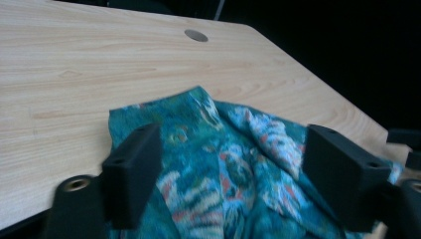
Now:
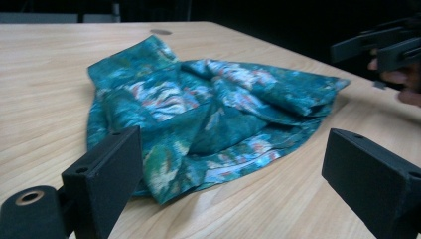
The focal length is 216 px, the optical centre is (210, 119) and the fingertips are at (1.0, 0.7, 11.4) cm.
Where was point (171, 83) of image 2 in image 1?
[212, 182]
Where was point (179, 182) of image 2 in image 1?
out of view
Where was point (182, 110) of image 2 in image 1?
[222, 237]
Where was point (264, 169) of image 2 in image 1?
out of view
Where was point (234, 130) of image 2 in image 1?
out of view
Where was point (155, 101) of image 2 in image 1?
[189, 214]
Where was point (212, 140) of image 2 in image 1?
out of view
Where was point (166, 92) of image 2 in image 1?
[205, 202]
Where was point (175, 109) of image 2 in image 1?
[213, 235]
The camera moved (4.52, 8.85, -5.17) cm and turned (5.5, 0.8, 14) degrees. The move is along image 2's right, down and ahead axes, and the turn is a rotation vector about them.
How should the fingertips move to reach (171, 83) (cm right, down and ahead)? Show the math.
Same point in image 1: (212, 182)
Lens distortion: small
With the camera's turn undone = (212, 182) rotated by (-5.5, -0.8, -14) degrees = (227, 203)
Disparity in y = 203 - 83 = 120 px
Pixels from centre = 203 - 119 = 84 px
Depth = (focal length * move down - pixels from centre * move ahead) / disparity = (216 * 8.85 - 84 * (-5.17)) / 120 = (1911.6 - (-434.28)) / 120 = 2345.88 / 120 = 19.5 cm
Right of the camera = (x - centre x) * depth / focal length = (171 - 210) * 19.5 / 216 = -3.5 cm
Down from the camera = (y - centre y) * depth / focal length = (83 - 119) * 19.5 / 216 = -3.2 cm
Offset = (right, down, depth) - fingertips = (-3.5, -3.2, 19.5) - (1.0, 0.7, 11.4) = (-4.5, -3.9, 8.1) cm
Would the fingertips close on that exact spot? no
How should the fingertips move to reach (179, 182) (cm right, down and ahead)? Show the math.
Same point in image 1: out of view, so can't triangulate
Estimated depth ~ 13.9 cm
Right of the camera = (x - centre x) * depth / focal length = (179 - 210) * 13.9 / 216 = -2.0 cm
Down from the camera = (y - centre y) * depth / focal length = (182 - 119) * 13.9 / 216 = 4.1 cm
Offset = (right, down, depth) - fingertips = (-2.0, 4.1, 13.9) - (1.0, 0.7, 11.4) = (-3.0, 3.4, 2.5) cm
Would the fingertips close on that exact spot? no
